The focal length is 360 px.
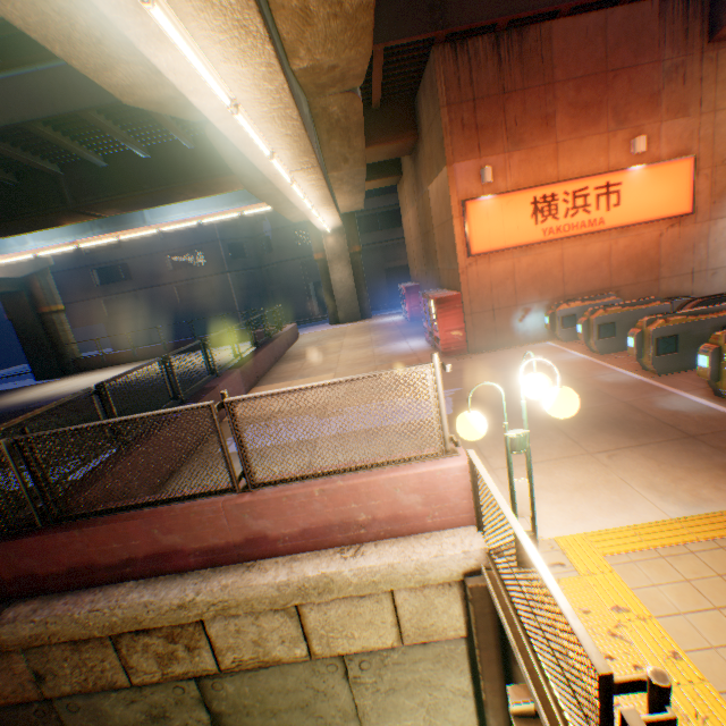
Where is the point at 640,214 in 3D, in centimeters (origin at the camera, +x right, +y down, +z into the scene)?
(833, -445, 1091)

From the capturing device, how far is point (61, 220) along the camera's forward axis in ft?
50.4

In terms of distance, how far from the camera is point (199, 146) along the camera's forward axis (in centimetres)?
1372

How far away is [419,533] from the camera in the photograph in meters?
4.49

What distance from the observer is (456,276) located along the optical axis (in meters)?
11.8

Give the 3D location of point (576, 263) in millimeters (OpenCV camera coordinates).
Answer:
(6733, -3125, 11430)

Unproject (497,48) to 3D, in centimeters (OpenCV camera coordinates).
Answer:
(371, -869, 1002)

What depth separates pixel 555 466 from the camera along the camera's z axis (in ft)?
17.6

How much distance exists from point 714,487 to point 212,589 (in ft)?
20.1

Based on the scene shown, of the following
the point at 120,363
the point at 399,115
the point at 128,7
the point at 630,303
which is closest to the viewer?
the point at 128,7

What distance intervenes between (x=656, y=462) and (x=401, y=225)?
33282 mm

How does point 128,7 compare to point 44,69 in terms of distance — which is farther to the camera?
point 44,69

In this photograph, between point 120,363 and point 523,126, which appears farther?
point 120,363

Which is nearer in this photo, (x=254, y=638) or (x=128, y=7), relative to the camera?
(x=128, y=7)

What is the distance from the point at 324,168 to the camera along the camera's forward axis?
40.1 ft

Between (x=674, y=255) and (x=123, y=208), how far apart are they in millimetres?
20486

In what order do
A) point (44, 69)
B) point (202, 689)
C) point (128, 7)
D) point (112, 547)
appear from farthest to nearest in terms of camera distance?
1. point (44, 69)
2. point (202, 689)
3. point (112, 547)
4. point (128, 7)

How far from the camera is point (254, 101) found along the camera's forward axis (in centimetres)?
582

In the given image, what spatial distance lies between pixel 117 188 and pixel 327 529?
15.9 metres

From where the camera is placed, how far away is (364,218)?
34.8 meters

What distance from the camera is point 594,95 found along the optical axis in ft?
33.8

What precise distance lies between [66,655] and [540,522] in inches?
245

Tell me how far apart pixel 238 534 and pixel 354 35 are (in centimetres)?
746
